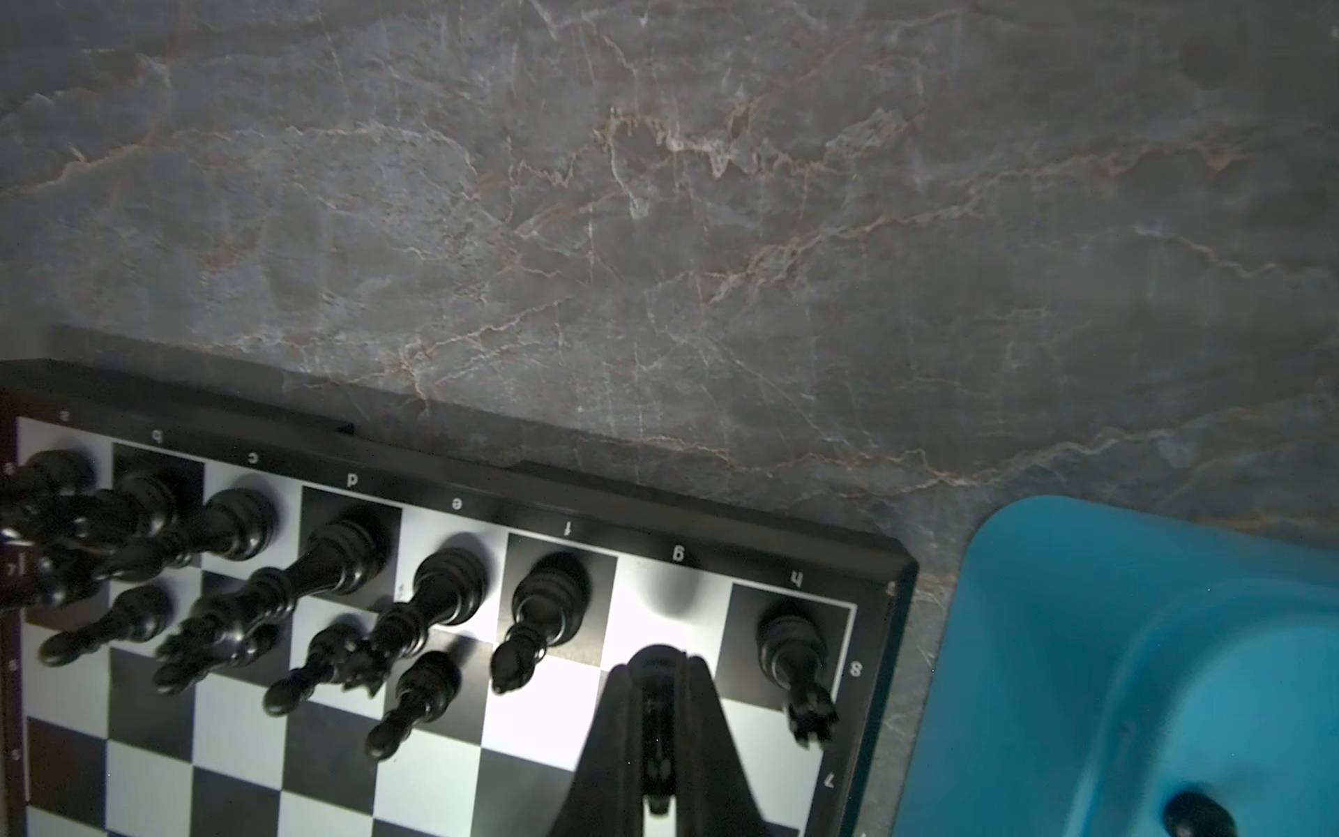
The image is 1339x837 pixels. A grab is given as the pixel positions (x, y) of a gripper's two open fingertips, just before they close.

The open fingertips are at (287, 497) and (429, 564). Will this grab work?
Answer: No

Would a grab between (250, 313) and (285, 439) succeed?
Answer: No

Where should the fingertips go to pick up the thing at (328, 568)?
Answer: [[296, 516], [320, 633]]

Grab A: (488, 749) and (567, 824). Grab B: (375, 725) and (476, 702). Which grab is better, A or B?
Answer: B

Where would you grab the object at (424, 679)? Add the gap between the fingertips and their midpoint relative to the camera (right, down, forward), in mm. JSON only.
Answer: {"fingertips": [[381, 656], [457, 734]], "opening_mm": 30, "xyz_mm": [-66, 74, 133]}

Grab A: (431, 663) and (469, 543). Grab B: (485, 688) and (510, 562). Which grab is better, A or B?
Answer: A

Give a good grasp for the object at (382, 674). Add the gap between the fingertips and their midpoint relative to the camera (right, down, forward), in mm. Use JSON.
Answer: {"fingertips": [[367, 590], [513, 598]], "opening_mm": 41, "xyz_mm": [-56, 44, 124]}

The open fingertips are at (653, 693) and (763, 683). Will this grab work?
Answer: No

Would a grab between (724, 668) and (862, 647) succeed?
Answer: Yes

